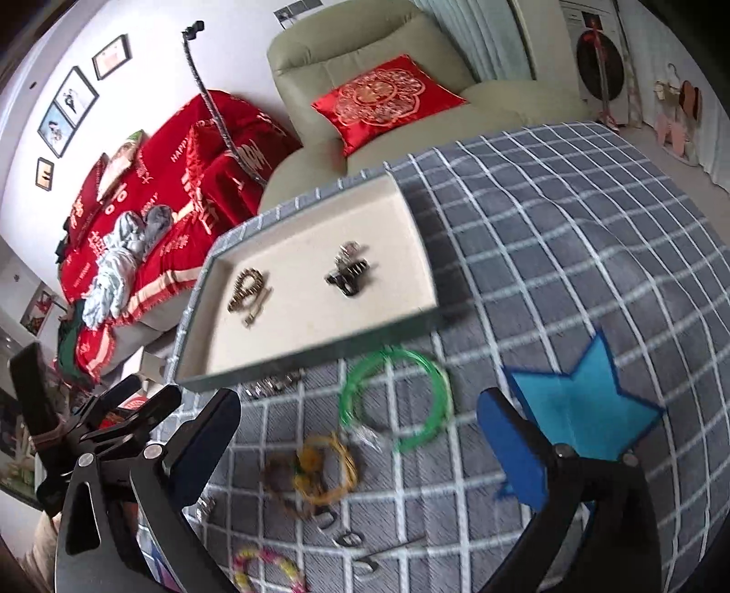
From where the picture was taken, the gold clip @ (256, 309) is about 309 millimeters away.
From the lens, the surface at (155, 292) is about 1013 millimeters away.
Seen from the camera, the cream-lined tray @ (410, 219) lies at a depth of 243 millimeters.
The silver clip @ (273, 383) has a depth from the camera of 236 millimeters.
